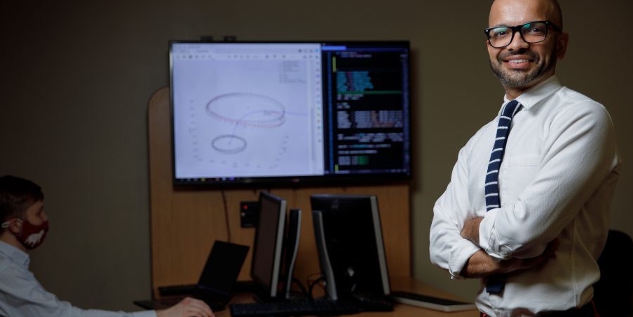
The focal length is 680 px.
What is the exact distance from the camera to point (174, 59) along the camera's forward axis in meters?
3.05

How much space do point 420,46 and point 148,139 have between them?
141cm

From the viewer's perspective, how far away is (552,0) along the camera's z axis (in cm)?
163

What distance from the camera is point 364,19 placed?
11.1 feet

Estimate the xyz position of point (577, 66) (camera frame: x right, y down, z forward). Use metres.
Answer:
(1.36, -0.48, 3.56)

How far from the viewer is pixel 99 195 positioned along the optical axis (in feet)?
10.4

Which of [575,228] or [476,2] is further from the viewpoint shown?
[476,2]

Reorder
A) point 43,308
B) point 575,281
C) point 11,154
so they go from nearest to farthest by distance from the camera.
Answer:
point 575,281
point 43,308
point 11,154

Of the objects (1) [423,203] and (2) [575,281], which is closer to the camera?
(2) [575,281]

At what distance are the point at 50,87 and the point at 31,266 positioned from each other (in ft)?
2.72

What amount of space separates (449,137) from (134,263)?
1661 millimetres

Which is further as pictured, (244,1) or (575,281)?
(244,1)

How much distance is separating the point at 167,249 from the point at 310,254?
2.19 feet

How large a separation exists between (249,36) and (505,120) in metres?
1.83

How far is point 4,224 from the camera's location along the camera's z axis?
2.47 m

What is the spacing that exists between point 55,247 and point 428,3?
7.09 ft

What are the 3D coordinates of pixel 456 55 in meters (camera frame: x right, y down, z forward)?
(0.71, -0.52, 3.44)

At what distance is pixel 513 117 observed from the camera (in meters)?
1.67

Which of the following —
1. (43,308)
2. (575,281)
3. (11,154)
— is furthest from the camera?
(11,154)

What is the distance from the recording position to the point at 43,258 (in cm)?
312

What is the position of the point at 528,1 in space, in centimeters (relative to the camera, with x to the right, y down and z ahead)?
(50, -37, 161)

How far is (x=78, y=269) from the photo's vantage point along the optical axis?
3154 mm

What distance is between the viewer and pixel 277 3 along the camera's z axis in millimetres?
3287
